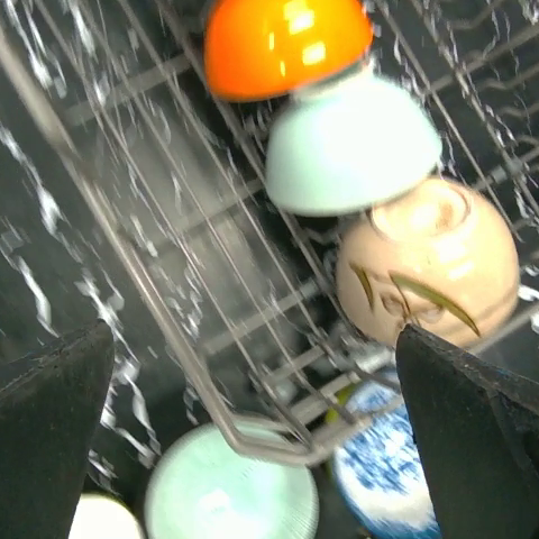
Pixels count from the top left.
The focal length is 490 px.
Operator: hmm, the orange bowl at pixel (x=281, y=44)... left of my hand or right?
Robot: right
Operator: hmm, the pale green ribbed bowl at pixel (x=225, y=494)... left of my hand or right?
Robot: left
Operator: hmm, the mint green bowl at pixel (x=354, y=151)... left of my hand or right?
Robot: right
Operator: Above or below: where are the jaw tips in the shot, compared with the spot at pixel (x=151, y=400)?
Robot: above
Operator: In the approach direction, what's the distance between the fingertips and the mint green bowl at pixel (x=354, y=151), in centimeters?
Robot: roughly 15.5 cm
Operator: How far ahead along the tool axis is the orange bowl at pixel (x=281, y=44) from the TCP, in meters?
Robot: roughly 0.210 m
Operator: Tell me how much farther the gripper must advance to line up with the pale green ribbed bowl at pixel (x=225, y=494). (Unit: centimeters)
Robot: roughly 1.4 cm
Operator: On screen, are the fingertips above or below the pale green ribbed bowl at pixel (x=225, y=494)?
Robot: above
